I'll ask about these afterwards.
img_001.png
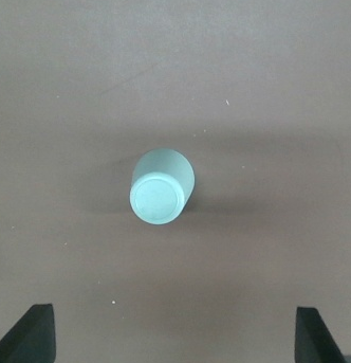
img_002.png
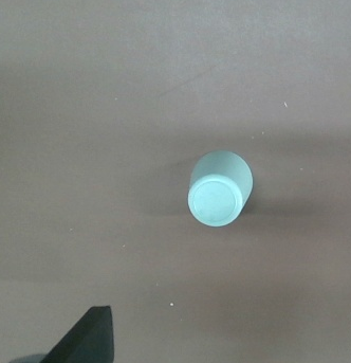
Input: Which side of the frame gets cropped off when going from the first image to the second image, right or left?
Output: right
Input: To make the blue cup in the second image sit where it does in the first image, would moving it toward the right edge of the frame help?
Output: no
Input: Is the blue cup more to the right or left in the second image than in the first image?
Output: right
